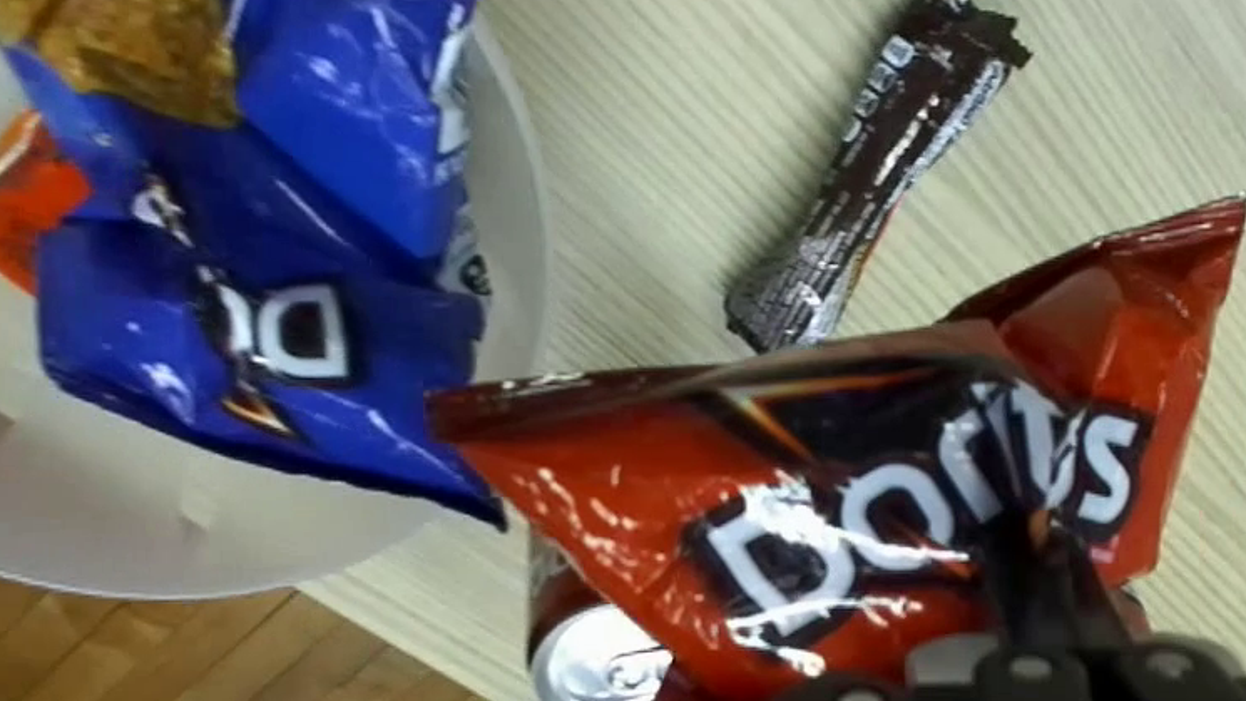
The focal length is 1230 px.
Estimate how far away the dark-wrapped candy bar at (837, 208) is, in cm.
36.7
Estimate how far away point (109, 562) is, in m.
0.321
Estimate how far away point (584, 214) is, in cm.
37.9
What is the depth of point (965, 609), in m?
0.162
